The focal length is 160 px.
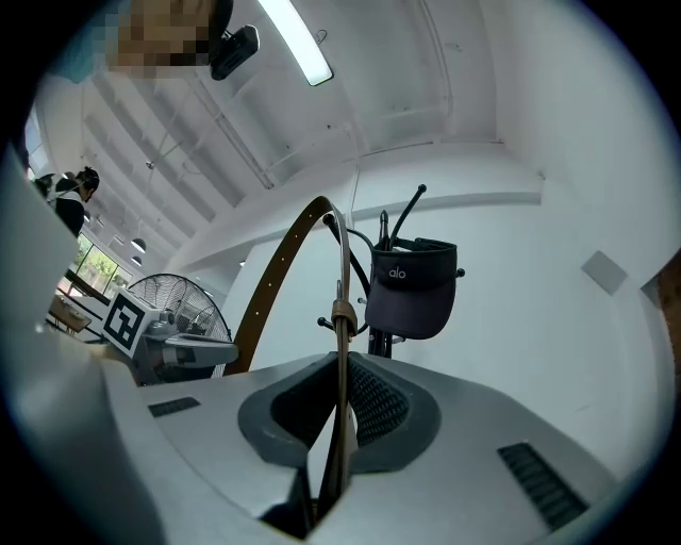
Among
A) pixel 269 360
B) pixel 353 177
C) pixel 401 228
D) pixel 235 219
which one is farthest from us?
pixel 235 219

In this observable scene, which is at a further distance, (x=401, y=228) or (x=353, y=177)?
(x=353, y=177)

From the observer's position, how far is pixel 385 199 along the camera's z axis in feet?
3.216

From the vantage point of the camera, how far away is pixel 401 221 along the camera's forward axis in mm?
412

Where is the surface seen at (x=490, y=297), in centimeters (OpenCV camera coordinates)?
(56.6, 9.2, 49.4)

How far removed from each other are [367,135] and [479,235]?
63.88 inches

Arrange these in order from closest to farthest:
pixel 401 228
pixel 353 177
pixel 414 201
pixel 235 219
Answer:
pixel 414 201 < pixel 401 228 < pixel 353 177 < pixel 235 219

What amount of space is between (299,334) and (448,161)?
1.618 metres

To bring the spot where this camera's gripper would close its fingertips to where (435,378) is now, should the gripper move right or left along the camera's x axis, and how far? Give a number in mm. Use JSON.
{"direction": "right", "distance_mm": 54}

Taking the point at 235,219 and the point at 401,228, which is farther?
the point at 235,219

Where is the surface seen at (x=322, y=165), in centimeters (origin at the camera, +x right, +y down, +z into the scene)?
(-26.9, -141.1, 185.8)

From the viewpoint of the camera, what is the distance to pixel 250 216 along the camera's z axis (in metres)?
1.880

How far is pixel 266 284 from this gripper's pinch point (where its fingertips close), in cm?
14.8

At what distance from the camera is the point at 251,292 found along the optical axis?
3.497 ft

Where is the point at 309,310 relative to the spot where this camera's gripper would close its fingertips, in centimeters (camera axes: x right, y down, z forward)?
(-16.6, 13.0, 67.9)

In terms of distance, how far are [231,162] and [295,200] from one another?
173.5 centimetres

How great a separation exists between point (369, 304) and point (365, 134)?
6.504 feet

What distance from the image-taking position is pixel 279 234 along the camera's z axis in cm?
130.6

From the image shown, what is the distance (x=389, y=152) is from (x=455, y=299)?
1612 millimetres

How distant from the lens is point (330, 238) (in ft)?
3.398

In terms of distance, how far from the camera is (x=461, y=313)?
514 mm

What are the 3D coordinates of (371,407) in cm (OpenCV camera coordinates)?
(1.6, 7.6, 7.5)

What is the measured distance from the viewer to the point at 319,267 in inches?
36.39

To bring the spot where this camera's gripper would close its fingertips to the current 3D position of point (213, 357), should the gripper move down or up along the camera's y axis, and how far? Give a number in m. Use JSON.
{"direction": "down", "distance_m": 0.051}

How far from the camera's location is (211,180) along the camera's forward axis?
2.149m

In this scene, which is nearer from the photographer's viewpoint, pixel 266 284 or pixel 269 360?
pixel 266 284

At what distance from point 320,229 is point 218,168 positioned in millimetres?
2711
